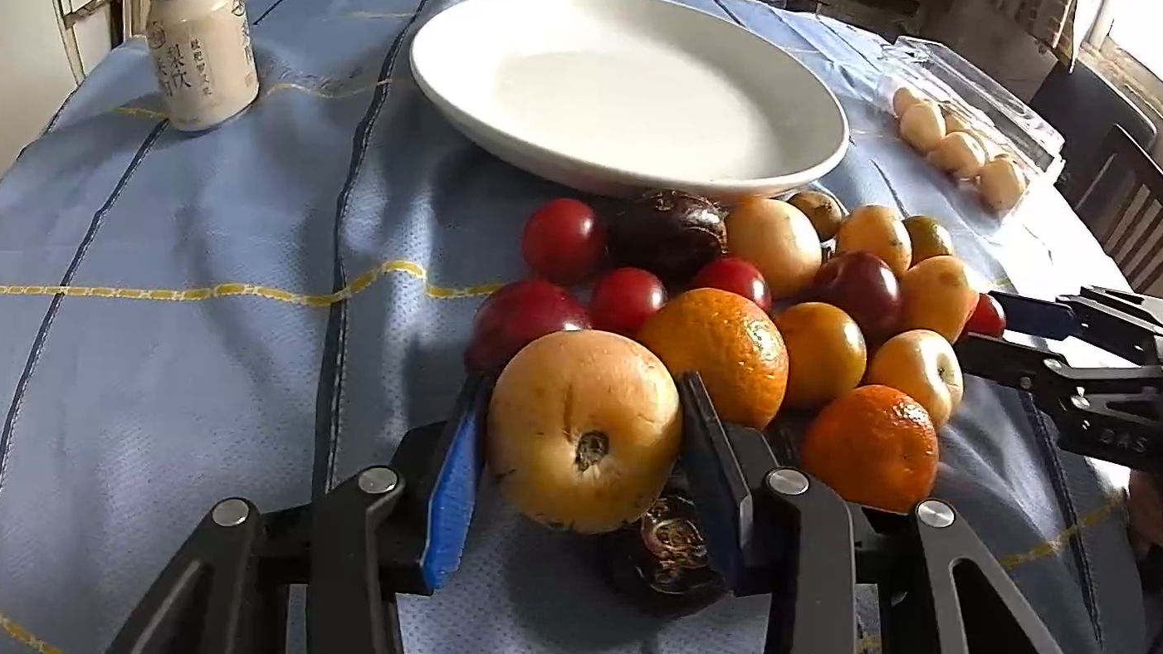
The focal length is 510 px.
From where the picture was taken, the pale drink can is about 8in away.
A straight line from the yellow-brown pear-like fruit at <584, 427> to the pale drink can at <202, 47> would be 11in long.
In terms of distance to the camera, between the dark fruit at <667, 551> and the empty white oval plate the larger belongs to the empty white oval plate.
